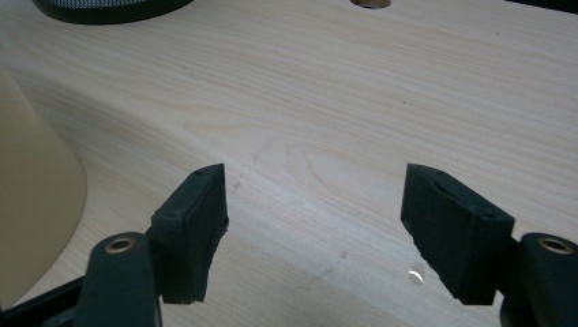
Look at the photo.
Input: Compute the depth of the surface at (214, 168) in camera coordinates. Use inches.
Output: Maybe 3.7 inches.
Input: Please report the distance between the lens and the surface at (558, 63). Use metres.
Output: Its depth is about 0.275 metres.
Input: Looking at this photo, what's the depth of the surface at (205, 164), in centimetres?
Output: I'd say 18.7 centimetres.
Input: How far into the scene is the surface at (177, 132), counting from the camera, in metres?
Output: Around 0.204 metres.
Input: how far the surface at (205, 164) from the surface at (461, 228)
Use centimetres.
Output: Roughly 15.0 centimetres.
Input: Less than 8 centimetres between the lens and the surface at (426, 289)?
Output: no
